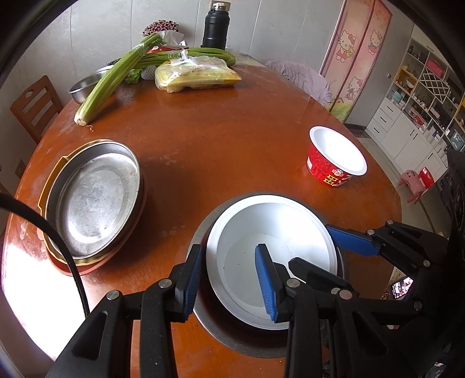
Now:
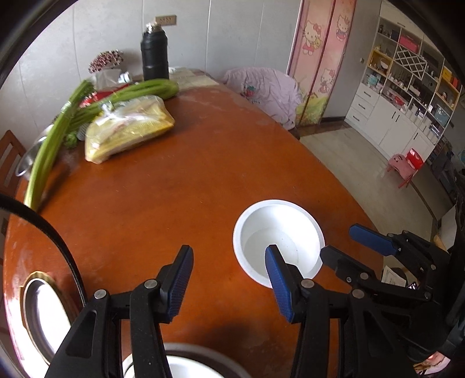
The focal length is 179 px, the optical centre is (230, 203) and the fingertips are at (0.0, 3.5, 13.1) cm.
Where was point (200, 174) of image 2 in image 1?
[265, 114]
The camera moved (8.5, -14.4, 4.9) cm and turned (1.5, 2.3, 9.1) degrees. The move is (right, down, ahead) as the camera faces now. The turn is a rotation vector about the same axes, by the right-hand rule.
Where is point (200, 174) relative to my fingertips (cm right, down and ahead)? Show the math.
Same point in image 1: (265, 114)
Lens distortion: too large to triangulate
Estimated depth ~ 30.6 cm
Right of the camera ~ -5.3 cm
Down from the camera ~ -5.0 cm
Offset = (right, down, depth) - fingertips = (-5.3, -5.0, 30.6) - (0.0, 3.5, 13.1) = (-5.3, -8.5, 17.5) cm
Between the fingers? no
